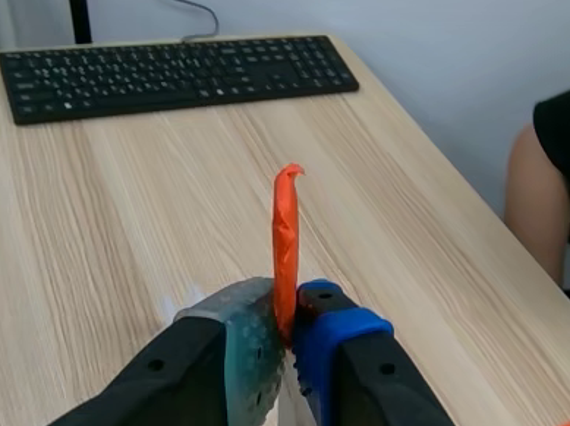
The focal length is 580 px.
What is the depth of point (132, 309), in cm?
48.4
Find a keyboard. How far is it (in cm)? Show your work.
Position in the image: (93, 81)
Edges: (6, 88), (347, 68)
Size in pixels = √((347 − 6)² + (88 − 68)²) = 342 px
Real size ≈ 40.5 cm
Depth = focal length × real size / size in pixels = 580 × 40.5 / 342 = 68.7 cm
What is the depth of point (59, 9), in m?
0.915
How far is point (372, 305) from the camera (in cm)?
54.1
